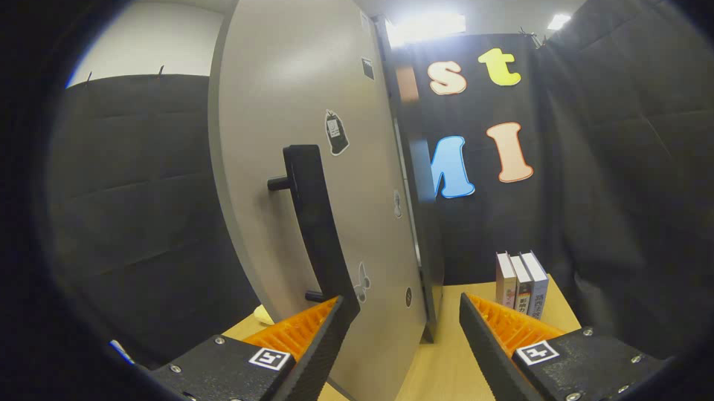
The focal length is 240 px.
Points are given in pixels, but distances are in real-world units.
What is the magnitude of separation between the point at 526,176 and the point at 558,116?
1.111 ft

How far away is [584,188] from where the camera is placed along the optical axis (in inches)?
24.81

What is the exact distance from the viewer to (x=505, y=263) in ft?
1.681

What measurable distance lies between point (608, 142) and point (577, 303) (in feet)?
2.603

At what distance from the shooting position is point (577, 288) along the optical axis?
654mm

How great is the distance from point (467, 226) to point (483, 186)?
0.212 meters

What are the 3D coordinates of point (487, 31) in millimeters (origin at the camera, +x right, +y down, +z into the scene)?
(556, -925, 748)

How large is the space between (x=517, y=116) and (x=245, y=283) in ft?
5.279

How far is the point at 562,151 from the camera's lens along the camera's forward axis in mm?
704

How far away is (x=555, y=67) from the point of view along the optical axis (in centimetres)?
58.4

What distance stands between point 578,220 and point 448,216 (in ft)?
1.900

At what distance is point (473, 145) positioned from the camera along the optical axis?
2.947 feet

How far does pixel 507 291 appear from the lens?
1.466ft

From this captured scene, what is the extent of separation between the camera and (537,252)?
2.760ft

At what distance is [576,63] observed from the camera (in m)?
0.478

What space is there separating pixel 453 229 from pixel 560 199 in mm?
507

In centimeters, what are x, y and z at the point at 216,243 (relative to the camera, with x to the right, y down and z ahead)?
(-72.7, 25.0, 108.0)

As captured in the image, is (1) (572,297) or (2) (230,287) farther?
(2) (230,287)

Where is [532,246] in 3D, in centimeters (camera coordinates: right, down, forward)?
(75.4, 24.2, 85.1)

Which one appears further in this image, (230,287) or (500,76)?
(230,287)

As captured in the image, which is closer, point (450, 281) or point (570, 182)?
point (570, 182)
